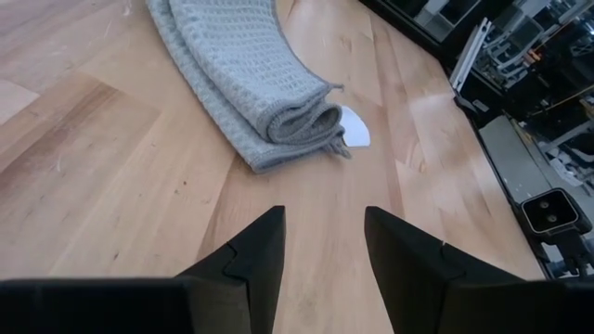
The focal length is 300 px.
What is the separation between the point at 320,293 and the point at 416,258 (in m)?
0.097

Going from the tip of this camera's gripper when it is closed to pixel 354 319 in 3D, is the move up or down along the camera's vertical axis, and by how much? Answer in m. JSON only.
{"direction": "down", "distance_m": 0.059}

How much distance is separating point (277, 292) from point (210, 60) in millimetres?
154

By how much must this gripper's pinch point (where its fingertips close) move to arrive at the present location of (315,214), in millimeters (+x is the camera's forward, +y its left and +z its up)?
(75, 1, -9)

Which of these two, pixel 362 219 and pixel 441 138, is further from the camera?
pixel 441 138

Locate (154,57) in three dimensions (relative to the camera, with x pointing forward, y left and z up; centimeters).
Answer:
(18.9, 9.2, 7.1)

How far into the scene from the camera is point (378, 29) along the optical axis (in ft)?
1.692

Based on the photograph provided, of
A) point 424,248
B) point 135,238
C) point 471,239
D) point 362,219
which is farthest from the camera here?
point 471,239

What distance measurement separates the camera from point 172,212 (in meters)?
0.138

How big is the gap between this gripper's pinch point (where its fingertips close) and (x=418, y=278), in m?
0.045

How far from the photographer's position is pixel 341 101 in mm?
288

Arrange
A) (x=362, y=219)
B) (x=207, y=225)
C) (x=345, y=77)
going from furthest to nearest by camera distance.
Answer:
(x=345, y=77), (x=362, y=219), (x=207, y=225)

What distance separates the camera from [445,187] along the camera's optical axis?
0.982 ft

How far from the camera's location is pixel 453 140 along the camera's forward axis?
15.45 inches

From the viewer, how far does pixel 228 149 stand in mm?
178

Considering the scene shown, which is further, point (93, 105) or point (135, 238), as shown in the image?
point (93, 105)

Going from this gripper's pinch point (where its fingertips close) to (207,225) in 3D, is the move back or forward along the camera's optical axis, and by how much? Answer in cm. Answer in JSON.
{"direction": "forward", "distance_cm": 3.4}

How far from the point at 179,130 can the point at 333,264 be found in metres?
0.115

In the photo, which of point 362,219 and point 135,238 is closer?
point 135,238

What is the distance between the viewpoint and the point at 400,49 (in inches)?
20.34

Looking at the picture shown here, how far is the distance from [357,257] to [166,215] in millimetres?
112

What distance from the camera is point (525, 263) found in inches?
11.72

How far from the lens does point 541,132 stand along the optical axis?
4418 millimetres

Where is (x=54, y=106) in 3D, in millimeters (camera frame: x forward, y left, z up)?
(137, 113, 29)

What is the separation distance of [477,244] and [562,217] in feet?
0.404

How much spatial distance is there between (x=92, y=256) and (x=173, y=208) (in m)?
0.037

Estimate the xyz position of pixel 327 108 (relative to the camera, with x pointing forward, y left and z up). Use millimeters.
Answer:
(200, -18, 41)
